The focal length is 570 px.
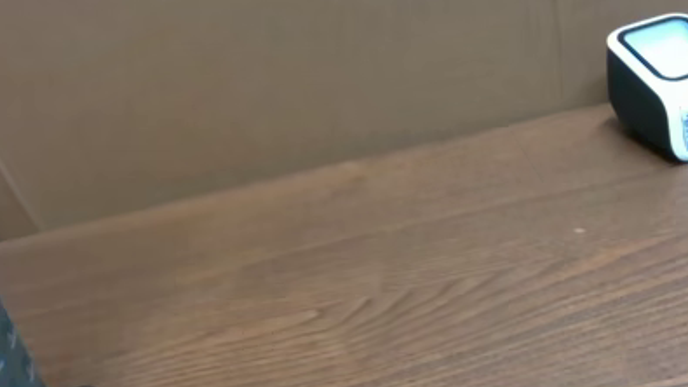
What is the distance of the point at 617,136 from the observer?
51.7 cm

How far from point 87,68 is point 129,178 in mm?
131

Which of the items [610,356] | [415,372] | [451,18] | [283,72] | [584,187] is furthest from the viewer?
[283,72]

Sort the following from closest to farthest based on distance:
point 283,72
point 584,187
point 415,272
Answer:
point 415,272 → point 584,187 → point 283,72

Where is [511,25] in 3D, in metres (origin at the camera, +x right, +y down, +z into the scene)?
(0.172, -0.172, 0.572)

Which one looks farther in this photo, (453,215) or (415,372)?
(453,215)

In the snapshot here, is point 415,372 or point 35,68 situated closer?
point 415,372

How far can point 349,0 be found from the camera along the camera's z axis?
58.1cm

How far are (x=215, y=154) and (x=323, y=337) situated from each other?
351 millimetres

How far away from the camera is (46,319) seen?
51.1 cm

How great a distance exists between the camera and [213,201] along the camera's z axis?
64.5 centimetres

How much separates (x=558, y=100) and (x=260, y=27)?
1.067 ft

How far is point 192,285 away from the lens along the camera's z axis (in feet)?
1.622

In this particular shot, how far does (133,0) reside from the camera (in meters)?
0.606

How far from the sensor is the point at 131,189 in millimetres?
707

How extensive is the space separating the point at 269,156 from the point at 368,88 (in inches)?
5.57

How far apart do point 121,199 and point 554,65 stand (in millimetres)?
529

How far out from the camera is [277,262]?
0.487 metres

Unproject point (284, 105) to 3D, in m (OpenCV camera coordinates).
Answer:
(-0.063, -0.096, 0.639)

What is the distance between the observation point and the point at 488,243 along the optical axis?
0.425 meters

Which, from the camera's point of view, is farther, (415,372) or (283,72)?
(283,72)

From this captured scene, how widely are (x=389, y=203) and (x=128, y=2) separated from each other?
0.341 m

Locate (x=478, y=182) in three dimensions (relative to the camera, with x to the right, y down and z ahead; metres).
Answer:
(0.124, -0.010, 0.514)
